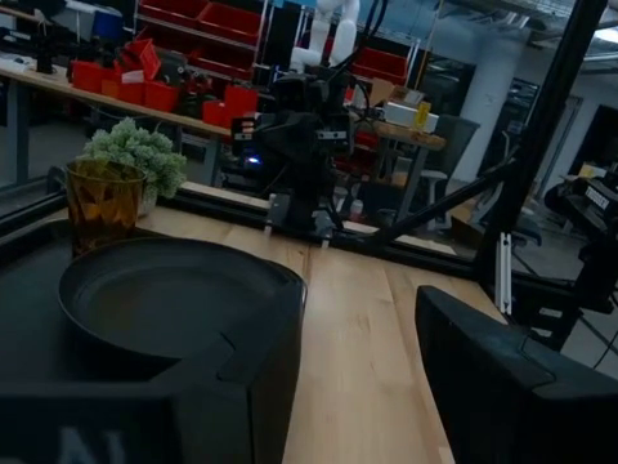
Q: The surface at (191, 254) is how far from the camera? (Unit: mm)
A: 551 millimetres
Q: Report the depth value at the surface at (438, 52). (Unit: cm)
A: 473.2 centimetres
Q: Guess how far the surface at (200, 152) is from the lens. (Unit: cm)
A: 329.9 centimetres
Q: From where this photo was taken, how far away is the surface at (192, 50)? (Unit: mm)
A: 3554 millimetres
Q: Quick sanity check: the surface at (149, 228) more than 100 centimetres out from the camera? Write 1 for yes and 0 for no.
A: 0
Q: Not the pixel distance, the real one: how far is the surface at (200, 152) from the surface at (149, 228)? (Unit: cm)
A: 278.3 centimetres
